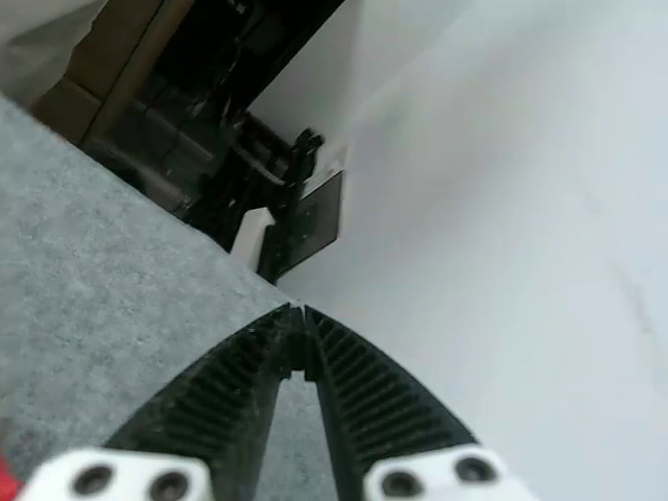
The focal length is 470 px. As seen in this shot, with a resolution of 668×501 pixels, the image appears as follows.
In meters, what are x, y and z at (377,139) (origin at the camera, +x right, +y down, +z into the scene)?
(0.104, -0.222, 1.007)

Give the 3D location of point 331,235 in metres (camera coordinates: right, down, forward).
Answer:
(0.006, -0.016, 0.922)

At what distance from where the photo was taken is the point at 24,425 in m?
0.29

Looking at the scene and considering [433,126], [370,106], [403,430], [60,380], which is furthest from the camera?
[370,106]

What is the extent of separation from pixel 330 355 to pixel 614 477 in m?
0.42

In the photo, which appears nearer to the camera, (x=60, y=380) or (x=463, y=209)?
(x=60, y=380)

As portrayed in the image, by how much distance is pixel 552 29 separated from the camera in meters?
0.74

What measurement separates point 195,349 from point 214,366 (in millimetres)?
296

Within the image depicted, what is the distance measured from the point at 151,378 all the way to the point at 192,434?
0.29 metres

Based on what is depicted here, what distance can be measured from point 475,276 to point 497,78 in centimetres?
36.8

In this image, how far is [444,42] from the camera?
3.200ft

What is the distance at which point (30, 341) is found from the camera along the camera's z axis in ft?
1.02

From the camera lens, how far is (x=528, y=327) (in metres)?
0.53

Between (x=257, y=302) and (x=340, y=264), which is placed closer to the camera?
(x=257, y=302)

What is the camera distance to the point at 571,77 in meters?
0.67

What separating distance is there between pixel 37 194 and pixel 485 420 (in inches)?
18.85

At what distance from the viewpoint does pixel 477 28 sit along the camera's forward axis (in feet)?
2.97

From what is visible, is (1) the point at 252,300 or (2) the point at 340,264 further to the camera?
(2) the point at 340,264

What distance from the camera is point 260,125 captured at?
1.22 meters

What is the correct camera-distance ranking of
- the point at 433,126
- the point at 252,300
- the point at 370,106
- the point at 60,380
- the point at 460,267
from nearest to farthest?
the point at 60,380, the point at 252,300, the point at 460,267, the point at 433,126, the point at 370,106

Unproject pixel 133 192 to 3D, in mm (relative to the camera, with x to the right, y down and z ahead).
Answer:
(-170, -45, 415)

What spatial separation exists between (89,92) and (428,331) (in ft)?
2.51

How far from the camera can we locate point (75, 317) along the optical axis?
0.34m
